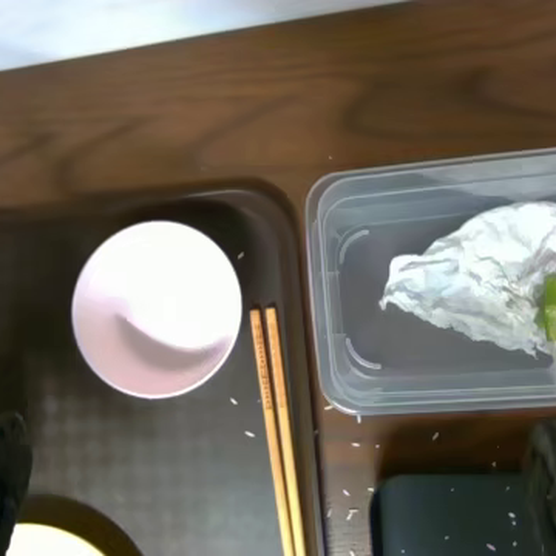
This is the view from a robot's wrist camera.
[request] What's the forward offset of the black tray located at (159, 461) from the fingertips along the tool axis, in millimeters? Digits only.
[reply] 210
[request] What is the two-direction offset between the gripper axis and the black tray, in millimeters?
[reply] 84 to the left and 211 down
